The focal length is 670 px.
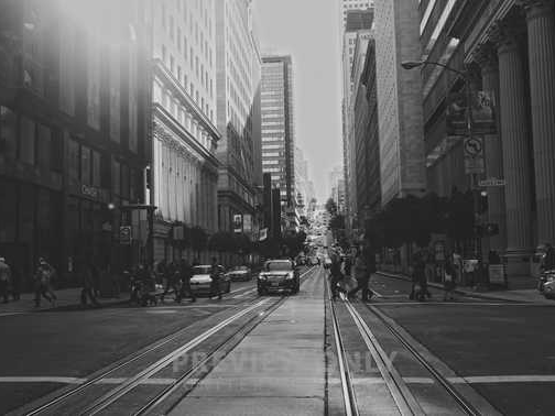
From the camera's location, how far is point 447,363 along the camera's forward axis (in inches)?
391

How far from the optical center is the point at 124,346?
12.5 metres

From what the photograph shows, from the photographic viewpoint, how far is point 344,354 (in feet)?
35.9

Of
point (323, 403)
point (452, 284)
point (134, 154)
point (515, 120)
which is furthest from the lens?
point (134, 154)

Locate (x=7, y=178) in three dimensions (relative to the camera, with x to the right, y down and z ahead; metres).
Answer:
(-13.18, -1.42, 32.66)

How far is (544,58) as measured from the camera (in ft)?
111

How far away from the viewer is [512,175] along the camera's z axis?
38865mm

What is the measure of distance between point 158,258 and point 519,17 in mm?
38399

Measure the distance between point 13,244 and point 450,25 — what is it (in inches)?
1492

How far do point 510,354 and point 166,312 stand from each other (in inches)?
527

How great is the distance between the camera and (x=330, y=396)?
763cm

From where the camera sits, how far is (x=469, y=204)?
41.9 meters

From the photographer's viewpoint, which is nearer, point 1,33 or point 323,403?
point 323,403

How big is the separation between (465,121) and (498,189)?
51.8 feet

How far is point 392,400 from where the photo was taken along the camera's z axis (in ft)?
24.3

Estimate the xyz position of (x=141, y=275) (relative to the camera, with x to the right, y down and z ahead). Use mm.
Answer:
(-5256, 2618, 25835)

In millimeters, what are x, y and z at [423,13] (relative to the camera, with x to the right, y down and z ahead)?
(15983, -21287, 72908)

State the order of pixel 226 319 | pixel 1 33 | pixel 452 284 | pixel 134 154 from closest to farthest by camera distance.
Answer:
pixel 226 319 < pixel 452 284 < pixel 1 33 < pixel 134 154

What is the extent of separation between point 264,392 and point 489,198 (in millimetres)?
38716

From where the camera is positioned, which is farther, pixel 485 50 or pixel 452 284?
pixel 485 50

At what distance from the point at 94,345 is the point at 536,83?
94.9 feet

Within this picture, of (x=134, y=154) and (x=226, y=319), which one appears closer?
(x=226, y=319)

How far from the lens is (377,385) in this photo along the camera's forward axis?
8.24m
